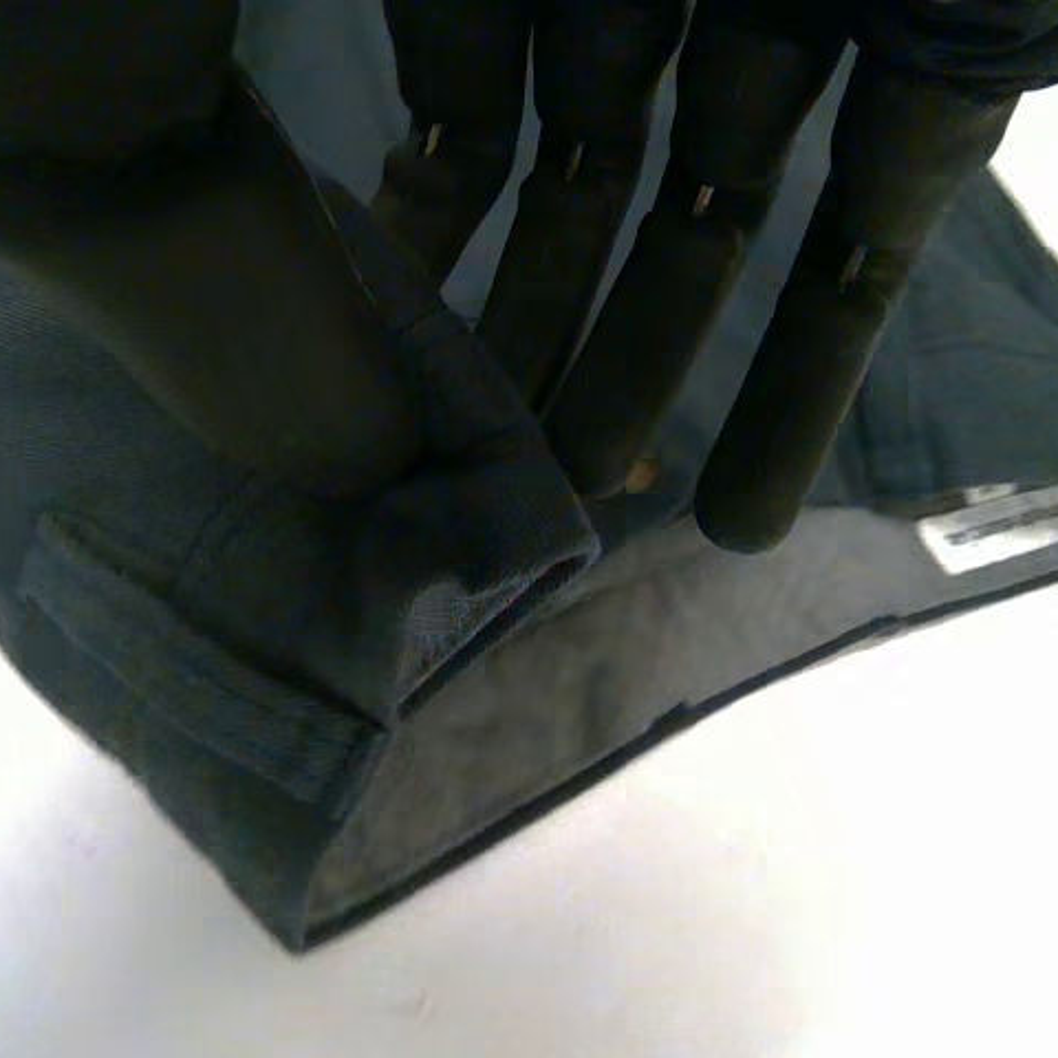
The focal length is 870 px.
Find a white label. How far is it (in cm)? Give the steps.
Pixel: (1010, 527)
Edges: (1003, 500), (1018, 555)
Size in the image = √((1018 - 1003)² + (555 - 500)²) = 57 px
Physical size ≈ 1.7 cm
Depth = focal length × physical size / size in the image = 870 × 1.7 / 57 = 25.9 cm
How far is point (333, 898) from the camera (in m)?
0.152
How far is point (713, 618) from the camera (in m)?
0.204
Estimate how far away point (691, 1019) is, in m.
0.160
